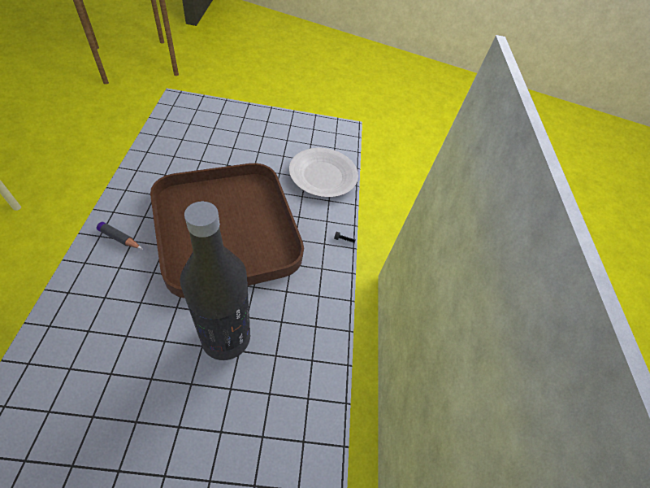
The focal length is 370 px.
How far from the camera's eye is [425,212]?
1077mm

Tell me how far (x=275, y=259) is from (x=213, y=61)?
2134 millimetres

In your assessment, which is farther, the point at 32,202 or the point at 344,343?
the point at 32,202

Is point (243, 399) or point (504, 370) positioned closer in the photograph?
point (243, 399)

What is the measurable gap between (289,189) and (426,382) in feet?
1.796

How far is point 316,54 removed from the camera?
8.464ft

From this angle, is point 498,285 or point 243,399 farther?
point 498,285

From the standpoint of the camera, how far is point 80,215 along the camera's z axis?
1.552 metres

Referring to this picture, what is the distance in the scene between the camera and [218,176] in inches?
30.46

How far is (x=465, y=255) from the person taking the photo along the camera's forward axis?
771 mm

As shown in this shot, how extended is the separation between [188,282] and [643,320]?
6.553 feet

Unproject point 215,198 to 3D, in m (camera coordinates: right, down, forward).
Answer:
(-0.219, -0.092, 0.748)

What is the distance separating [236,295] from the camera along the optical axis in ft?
1.411

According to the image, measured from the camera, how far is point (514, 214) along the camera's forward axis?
0.613 metres

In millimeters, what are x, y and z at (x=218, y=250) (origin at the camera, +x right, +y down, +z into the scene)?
(-110, 7, 382)

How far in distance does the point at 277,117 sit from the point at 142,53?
1.904 m

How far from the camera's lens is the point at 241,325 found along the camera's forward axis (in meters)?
0.503

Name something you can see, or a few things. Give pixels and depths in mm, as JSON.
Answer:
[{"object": "marker", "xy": [117, 235], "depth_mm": 650}, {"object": "bottle", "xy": [215, 286], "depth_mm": 407}, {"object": "plate", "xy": [323, 172], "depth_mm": 833}, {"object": "tray", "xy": [241, 216], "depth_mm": 729}]
